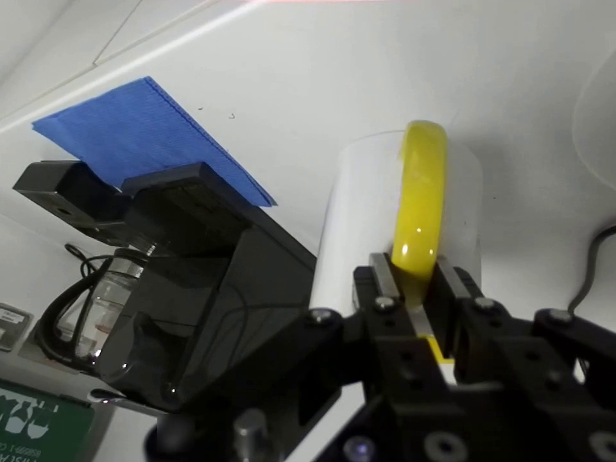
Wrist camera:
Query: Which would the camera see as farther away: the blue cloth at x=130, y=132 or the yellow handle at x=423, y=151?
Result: the blue cloth
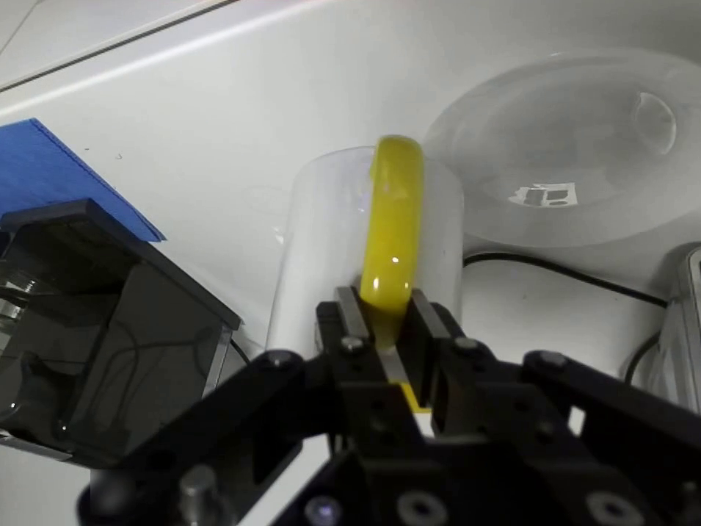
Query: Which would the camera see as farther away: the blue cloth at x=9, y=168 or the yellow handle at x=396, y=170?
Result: the blue cloth
